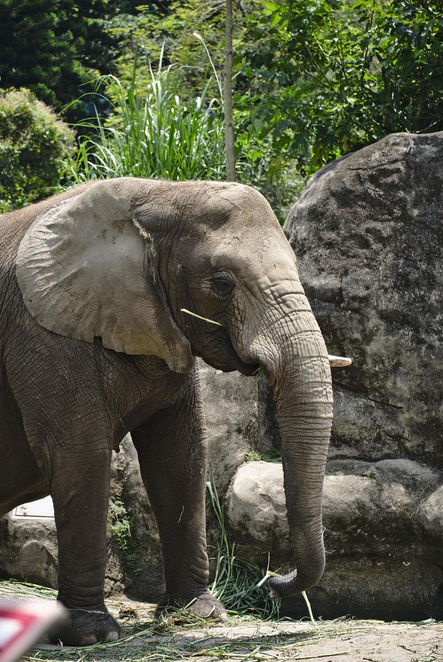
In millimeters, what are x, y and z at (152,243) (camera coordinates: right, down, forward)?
(-378, -475, 9797)

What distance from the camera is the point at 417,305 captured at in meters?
13.4

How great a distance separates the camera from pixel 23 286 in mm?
9930

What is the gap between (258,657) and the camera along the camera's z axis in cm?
898

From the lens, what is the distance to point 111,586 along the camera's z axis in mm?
13383

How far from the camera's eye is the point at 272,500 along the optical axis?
12.6 meters

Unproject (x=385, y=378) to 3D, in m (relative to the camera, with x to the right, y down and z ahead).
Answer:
(1.23, 0.36, 13.48)

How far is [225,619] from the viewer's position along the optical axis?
1130 cm

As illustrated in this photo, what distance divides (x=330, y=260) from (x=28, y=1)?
27.6 m

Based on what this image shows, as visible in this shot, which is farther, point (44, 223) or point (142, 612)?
point (142, 612)

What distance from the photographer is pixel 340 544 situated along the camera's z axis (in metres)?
12.5

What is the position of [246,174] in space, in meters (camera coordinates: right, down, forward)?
(0.33, -2.06, 23.64)

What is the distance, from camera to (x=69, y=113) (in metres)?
42.2

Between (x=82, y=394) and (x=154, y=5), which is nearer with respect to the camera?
(x=82, y=394)

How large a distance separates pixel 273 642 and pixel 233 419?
14.9ft

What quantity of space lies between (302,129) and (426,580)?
20.1ft

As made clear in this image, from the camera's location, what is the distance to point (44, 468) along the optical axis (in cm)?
990

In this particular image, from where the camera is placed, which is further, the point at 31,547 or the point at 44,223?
the point at 31,547

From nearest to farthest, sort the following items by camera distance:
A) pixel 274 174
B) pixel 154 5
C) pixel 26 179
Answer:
pixel 274 174, pixel 26 179, pixel 154 5

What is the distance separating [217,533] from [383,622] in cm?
263

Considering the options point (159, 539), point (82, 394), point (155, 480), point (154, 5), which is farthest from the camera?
point (154, 5)

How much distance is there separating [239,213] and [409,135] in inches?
194

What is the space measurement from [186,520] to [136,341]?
1955 millimetres
